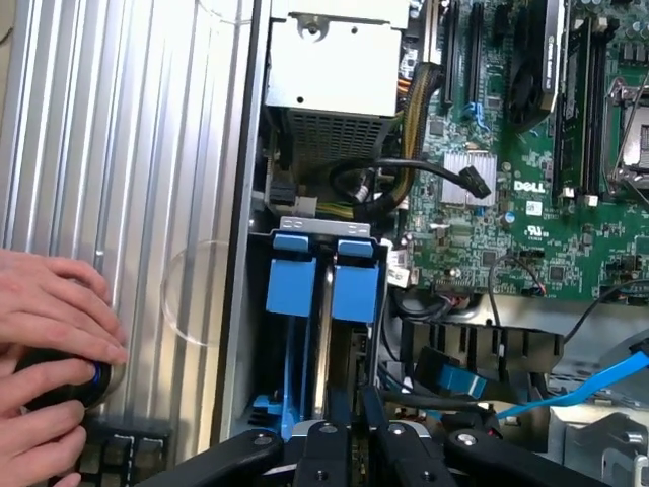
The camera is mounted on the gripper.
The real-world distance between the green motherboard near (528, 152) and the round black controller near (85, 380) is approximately 0.409 m.
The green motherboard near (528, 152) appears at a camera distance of 0.343 m.
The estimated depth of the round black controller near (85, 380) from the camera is 0.307 m.
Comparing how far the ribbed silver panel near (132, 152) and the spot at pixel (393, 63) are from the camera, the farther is the ribbed silver panel near (132, 152).
